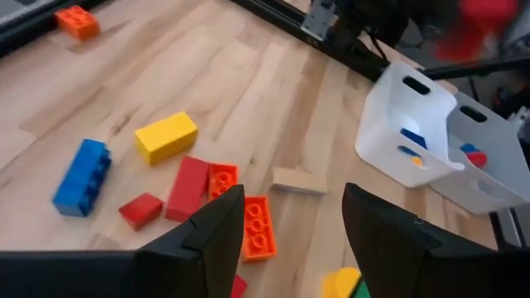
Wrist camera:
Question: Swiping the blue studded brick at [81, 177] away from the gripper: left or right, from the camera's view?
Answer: left

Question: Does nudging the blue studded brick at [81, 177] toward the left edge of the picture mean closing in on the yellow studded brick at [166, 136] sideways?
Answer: no

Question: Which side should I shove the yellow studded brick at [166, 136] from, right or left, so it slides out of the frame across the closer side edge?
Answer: right

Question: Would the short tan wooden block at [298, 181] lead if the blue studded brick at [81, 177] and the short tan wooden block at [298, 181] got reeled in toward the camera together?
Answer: no

